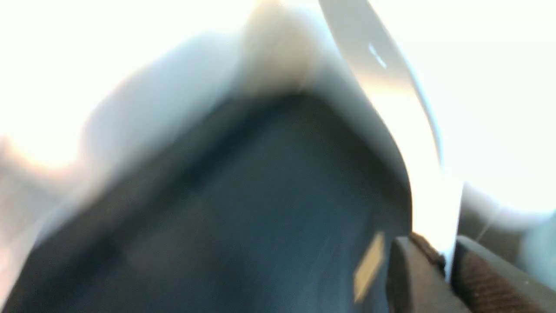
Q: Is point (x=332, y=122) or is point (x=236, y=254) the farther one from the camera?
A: Point (x=332, y=122)
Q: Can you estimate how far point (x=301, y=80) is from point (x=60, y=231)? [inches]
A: Approximately 9.5 inches
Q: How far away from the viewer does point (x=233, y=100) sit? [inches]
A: Approximately 14.2 inches
